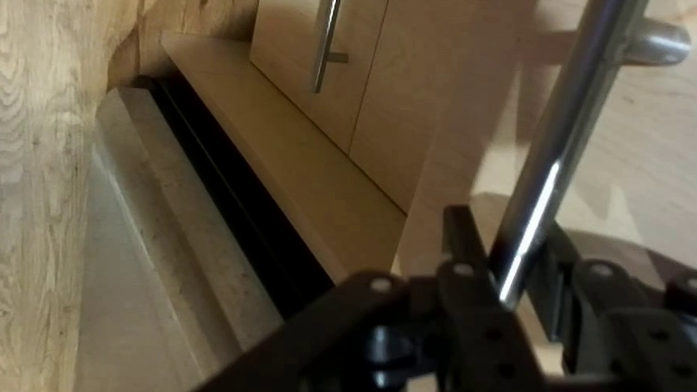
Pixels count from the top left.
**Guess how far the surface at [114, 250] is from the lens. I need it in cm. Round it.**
67cm

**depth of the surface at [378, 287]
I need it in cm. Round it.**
12cm

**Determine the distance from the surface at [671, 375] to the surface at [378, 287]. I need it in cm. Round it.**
5cm

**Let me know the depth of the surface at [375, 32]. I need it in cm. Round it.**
52cm

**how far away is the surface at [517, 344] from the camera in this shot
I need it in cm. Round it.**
9cm

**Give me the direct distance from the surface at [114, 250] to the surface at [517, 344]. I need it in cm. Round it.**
65cm

